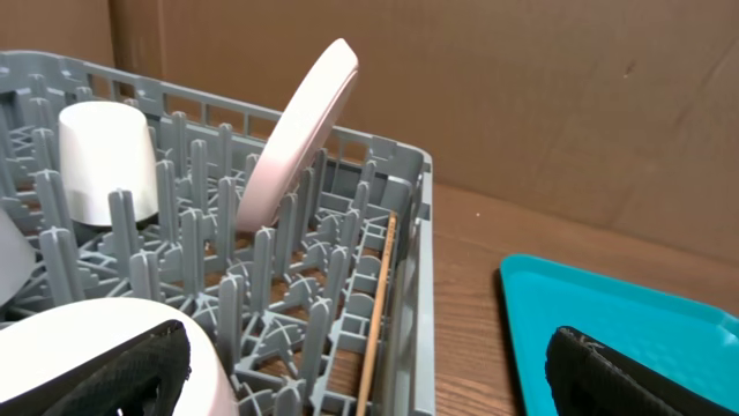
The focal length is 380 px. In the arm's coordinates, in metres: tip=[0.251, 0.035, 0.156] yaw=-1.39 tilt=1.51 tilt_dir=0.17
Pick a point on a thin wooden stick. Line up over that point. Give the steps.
Thin wooden stick: at (367, 369)
Where the gripper would land: below the picture
Error right in the picture: about 0.031 m
Error up in the picture: about 0.100 m
Picture right, in the arm's axes = (cos(yaw), sin(yaw)) = (cos(-1.39), sin(-1.39)) = (0.180, -0.984)
Picture up, in the arm's axes = (-sin(yaw), cos(yaw)) = (0.984, 0.180)
Move = error right * picture right + error up * picture up = 0.031 * (0.180, -0.984) + 0.100 * (0.984, 0.180) = (0.104, -0.013) m
Goal = tip + move = (0.251, 0.035) + (0.104, -0.013) = (0.355, 0.022) m
Length of the move = sqrt(0.104^2 + (-0.013)^2) = 0.105 m
Lined up before moving (within 0.02 m)? 0.105 >= 0.02, so no
